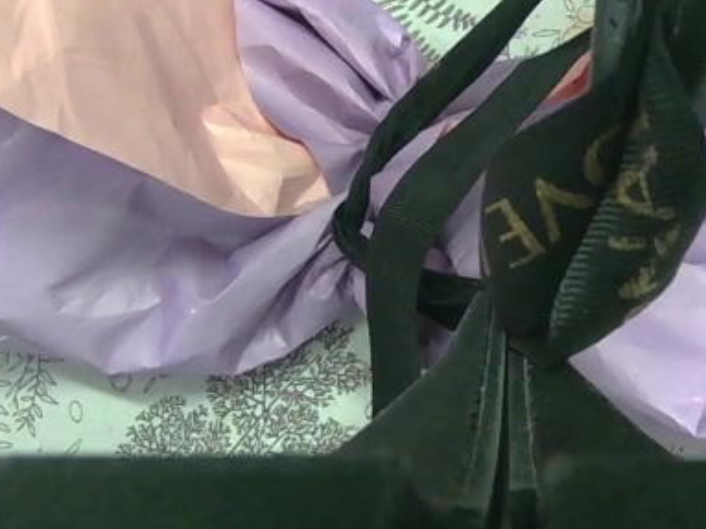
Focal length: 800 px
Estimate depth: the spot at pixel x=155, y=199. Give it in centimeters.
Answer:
22.1 centimeters, roughly.
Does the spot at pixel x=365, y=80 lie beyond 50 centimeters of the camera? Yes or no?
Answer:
No.
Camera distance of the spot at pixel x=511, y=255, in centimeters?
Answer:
10.6 centimeters or so.
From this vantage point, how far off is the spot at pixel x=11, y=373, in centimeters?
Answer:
Its depth is about 28.6 centimeters.
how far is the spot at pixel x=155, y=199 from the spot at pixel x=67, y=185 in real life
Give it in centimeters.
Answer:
Just about 2.3 centimeters.
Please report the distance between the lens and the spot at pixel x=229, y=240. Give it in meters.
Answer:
The spot at pixel x=229, y=240 sits about 0.227 meters away.
